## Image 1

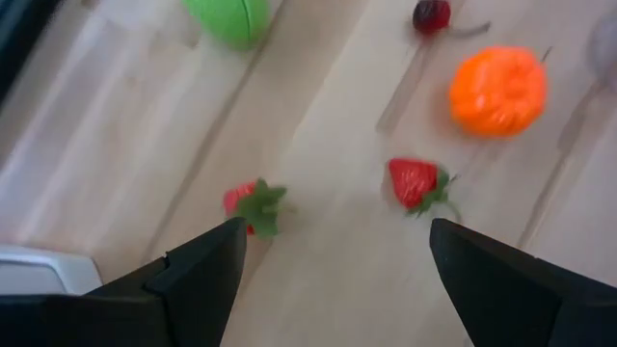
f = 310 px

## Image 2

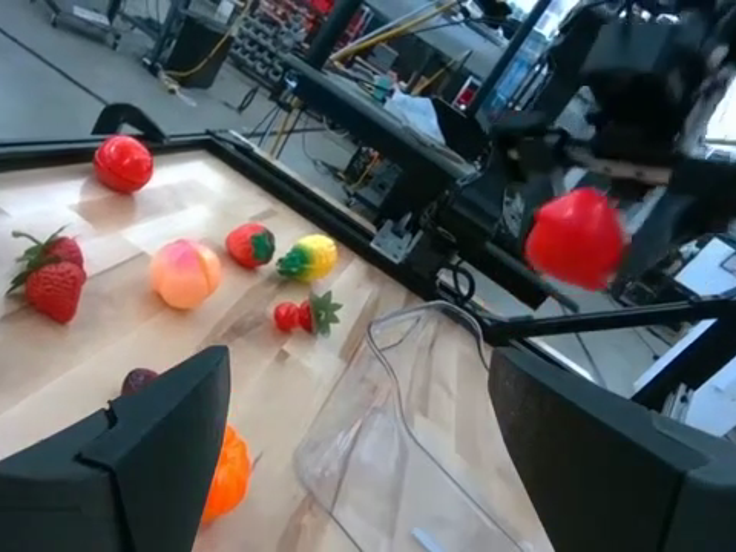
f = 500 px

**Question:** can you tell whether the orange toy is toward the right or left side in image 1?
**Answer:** right

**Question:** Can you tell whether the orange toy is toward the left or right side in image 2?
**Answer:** left

